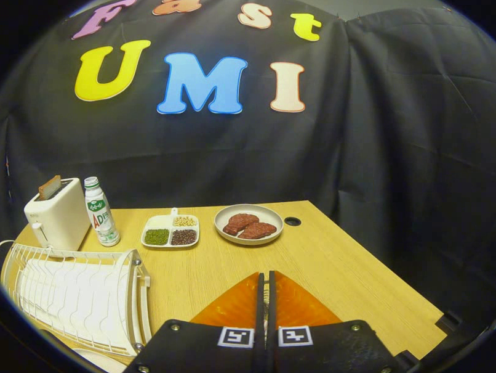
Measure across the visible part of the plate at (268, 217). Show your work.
Actual size ≈ 20.5 cm
Opposite edges: (215, 224), (283, 224)
Apparent size = 283 - 215 = 68 px
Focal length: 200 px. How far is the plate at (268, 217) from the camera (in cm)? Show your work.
Distance = focal length · actual size / apparent size = 200 · 20.5 / 68 = 60.3 cm
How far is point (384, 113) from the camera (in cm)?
75.7
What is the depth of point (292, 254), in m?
0.50
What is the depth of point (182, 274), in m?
0.38
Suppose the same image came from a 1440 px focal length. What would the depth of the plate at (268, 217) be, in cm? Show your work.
Distance = focal length · actual size / apparent size = 1440 · 20.5 / 68 = 434.1 cm
